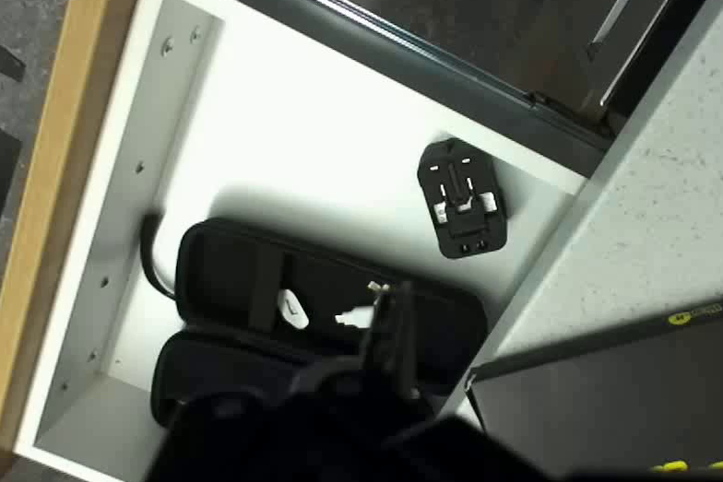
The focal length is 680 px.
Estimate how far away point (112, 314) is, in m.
0.529
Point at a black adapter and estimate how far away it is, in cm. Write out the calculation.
Position in the image: (463, 200)
Endpoints: (427, 207), (500, 186)
Span in pixels = √((500 - 427)² + (207 - 186)²) = 76 px
True span ≈ 5.3 cm
Distance from the camera = focal length × true span / span in pixels = 680 × 5.3 / 76 = 47.4 cm
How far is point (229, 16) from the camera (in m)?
0.370
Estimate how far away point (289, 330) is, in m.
0.533
